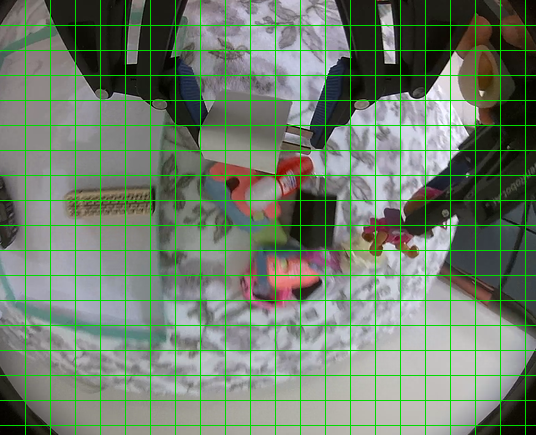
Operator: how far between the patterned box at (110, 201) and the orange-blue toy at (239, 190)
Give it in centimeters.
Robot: 10.6 centimeters.
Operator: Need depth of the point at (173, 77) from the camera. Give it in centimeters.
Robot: 6.0 centimeters.
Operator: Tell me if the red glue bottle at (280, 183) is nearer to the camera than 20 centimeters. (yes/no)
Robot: Yes.
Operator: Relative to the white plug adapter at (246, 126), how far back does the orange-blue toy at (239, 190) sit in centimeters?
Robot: 6.6 centimeters.
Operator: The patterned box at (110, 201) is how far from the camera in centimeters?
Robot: 12.8 centimeters.
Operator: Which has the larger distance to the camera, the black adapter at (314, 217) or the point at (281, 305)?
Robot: The point at (281, 305).
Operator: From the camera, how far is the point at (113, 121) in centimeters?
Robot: 12.0 centimeters.
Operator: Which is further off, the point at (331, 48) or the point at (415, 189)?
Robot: The point at (415, 189).
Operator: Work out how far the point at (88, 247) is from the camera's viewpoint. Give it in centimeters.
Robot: 14.0 centimeters.
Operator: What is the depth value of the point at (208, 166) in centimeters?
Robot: 16.7 centimeters.
